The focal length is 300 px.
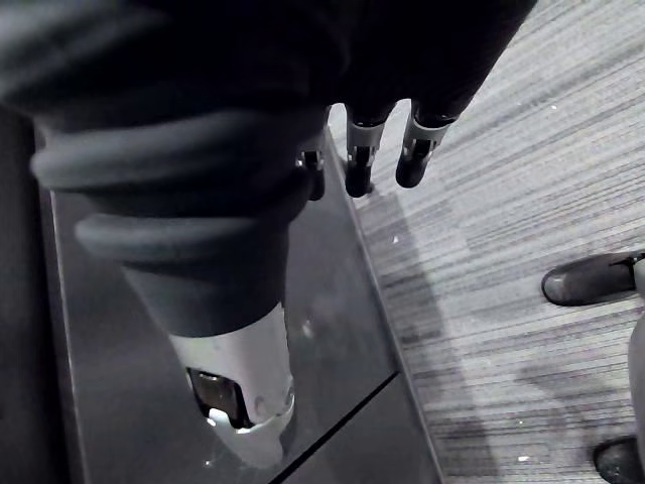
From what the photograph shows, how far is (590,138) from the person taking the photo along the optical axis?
0.51 meters

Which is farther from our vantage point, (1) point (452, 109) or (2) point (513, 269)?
(2) point (513, 269)

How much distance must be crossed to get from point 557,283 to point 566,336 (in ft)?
0.31

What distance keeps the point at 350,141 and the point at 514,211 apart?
0.55 metres

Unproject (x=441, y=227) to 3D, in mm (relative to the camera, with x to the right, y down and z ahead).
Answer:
(268, -55, 637)

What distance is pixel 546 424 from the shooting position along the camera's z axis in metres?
0.52

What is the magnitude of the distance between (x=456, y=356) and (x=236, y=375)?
25.19 inches

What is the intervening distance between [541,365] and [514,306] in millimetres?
108

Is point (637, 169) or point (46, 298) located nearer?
point (46, 298)

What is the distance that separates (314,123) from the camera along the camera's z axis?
60 mm

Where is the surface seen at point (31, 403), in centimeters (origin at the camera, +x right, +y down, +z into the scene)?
(-11.1, 5.9, 11.7)

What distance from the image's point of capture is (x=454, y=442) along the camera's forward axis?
0.60 metres

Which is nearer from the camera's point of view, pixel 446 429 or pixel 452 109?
pixel 452 109

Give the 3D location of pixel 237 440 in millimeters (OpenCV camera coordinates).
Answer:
(-20, 49, 80)

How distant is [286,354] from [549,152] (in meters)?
0.66

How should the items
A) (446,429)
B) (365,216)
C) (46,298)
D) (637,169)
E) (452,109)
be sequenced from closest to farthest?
(452,109) → (46,298) → (637,169) → (446,429) → (365,216)

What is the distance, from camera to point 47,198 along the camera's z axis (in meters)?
0.15

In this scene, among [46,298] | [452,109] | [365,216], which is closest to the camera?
[452,109]

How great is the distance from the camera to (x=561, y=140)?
1.750 feet

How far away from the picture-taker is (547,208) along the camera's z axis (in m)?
0.54

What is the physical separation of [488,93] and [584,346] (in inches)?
19.47

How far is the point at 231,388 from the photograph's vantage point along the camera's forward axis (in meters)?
0.07

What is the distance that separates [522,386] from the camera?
54.4 centimetres
